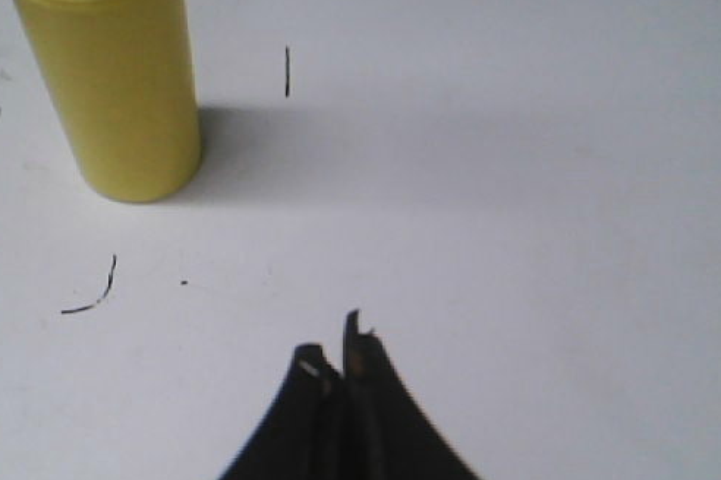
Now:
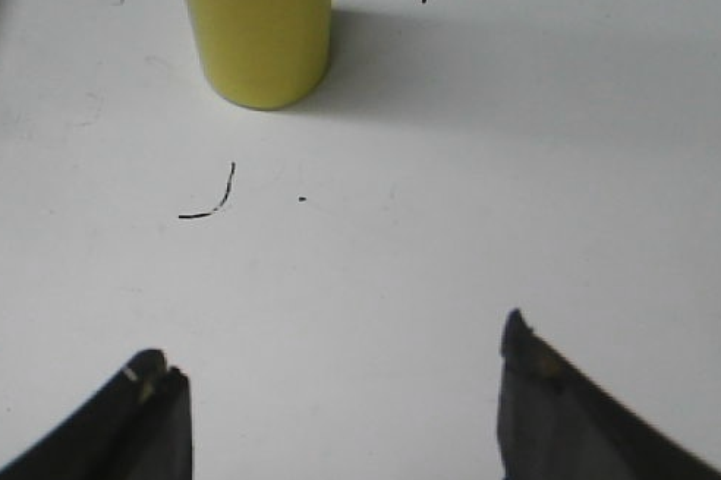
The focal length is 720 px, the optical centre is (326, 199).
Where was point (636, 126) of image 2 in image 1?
[480, 190]
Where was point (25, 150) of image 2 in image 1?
out of view
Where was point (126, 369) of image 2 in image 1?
on the gripper
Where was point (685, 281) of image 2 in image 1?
[535, 323]
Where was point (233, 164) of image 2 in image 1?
[115, 257]
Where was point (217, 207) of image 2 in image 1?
[100, 298]
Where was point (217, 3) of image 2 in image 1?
[83, 109]
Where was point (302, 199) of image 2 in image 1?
[184, 283]
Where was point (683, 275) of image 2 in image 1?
[533, 317]
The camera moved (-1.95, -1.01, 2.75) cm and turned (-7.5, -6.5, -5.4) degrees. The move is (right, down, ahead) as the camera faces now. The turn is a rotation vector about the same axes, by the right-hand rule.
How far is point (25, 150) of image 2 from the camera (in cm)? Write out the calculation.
Match in image 1: out of view, so can't triangulate
Depth by eye ≈ 33.7 cm
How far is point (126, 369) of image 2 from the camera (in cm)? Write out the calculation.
Match in image 1: it moves with the camera, so can't triangulate
Depth by eye ≈ 10.3 cm
